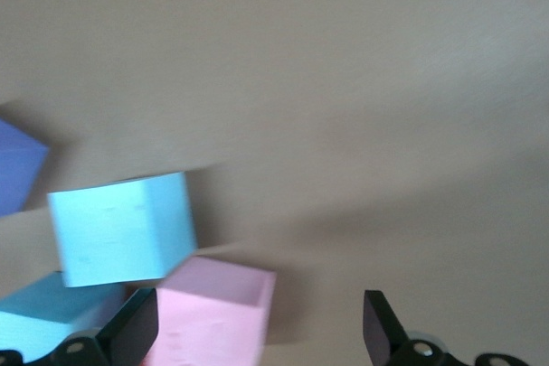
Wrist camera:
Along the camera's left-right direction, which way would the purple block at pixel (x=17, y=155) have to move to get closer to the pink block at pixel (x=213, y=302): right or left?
right

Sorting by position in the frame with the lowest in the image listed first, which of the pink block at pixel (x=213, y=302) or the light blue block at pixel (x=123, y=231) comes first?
the pink block

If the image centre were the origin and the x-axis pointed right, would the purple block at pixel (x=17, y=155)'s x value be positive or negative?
negative

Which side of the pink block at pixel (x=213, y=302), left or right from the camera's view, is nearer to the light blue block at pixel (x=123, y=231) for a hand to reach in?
left

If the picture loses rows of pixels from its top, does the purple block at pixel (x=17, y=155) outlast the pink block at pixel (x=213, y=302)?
no

